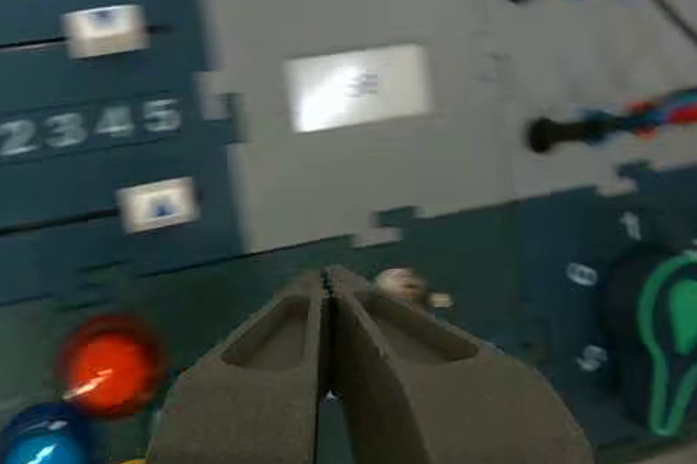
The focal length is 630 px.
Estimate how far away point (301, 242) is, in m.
0.209
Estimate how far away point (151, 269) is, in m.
0.197
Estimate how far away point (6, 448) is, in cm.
18.3
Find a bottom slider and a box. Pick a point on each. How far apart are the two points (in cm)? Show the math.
Bottom slider: pixel (158, 207), depth ≈ 19.7 cm
Box: pixel (353, 22), depth ≈ 21.4 cm
Gap in the image plane ≈ 8.9 cm
Depth gap = 21.4 - 19.7 = 1.7 cm
Total distance = √(gap in the image plane² + depth gap²) = √(8.9² + 1.7²) = 9.1 cm
